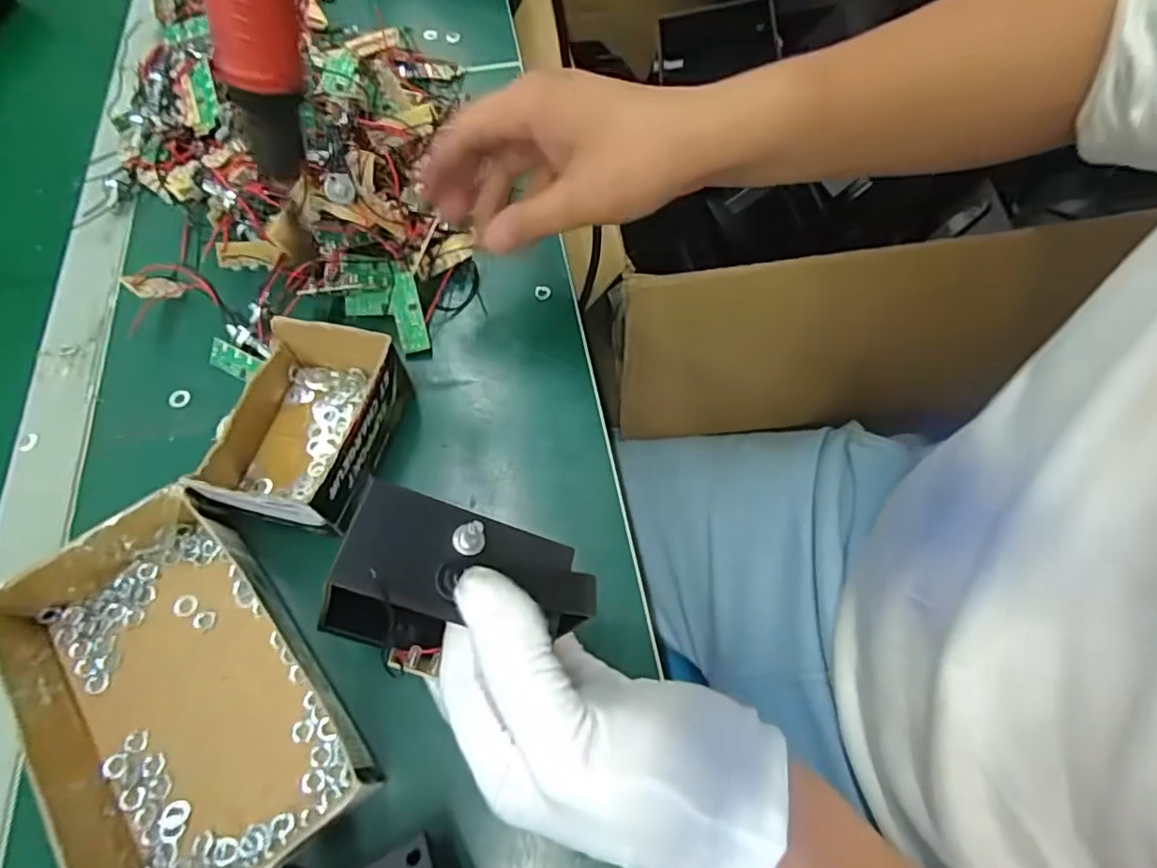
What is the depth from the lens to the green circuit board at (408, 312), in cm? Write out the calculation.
Edge pixels: (396, 270), (417, 354)
Real size parallel to the image plane: about 5.4 cm
Apparent size = sqrt((417 - 396)^2 + (354 - 270)^2) = 87 px
Focal length: about 610 px
Depth = focal length * real size / apparent size = 610 * 5.4 / 87 = 37.9 cm
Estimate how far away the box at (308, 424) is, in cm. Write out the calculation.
Edge pixels: (352, 326), (254, 514)
Real size parallel to the image plane: about 11.6 cm
Apparent size = sqrt((352 - 254)^2 + (514 - 326)^2) = 212 px
Depth = focal length * real size / apparent size = 610 * 11.6 / 212 = 33.4 cm
